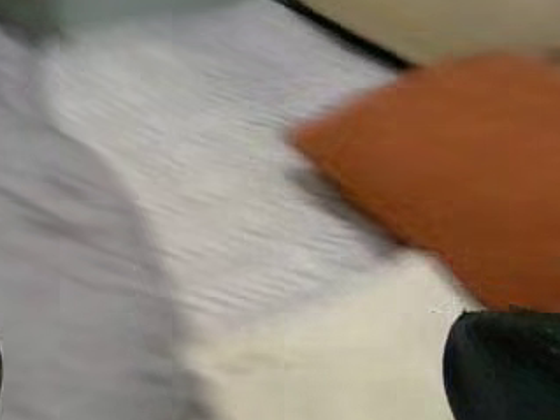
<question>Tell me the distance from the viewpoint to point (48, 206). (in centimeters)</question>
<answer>57.2 cm</answer>
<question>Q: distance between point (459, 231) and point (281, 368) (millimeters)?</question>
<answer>159 mm</answer>
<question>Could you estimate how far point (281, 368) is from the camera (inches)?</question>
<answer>18.5 in</answer>
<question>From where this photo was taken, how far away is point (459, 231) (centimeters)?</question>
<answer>51.7 cm</answer>
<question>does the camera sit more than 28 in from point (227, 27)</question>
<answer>yes</answer>
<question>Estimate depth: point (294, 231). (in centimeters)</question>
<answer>61.7 cm</answer>
